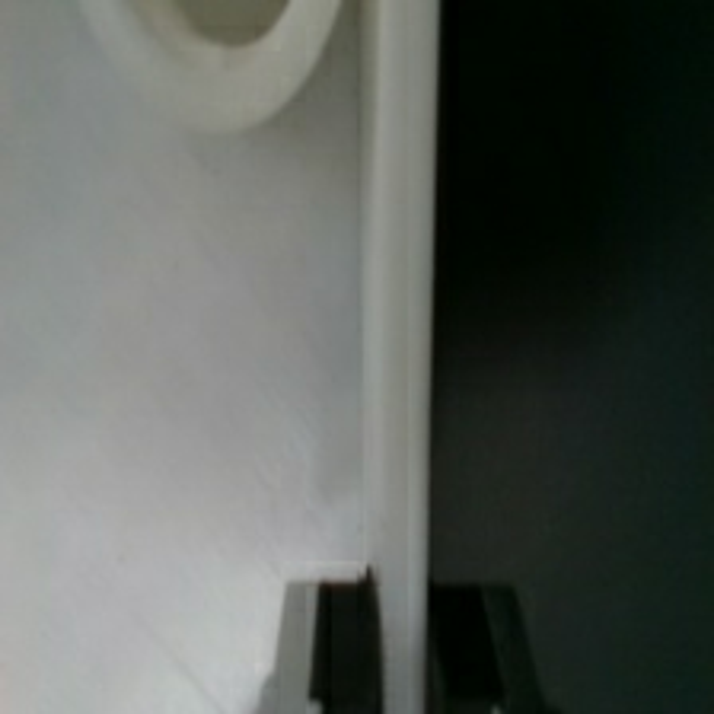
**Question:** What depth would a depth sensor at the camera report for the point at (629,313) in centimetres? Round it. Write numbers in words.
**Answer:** Eleven centimetres.

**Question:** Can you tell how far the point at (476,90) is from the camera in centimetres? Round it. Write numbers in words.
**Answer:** Ten centimetres.

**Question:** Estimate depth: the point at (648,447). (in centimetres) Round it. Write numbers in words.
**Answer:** Twelve centimetres.

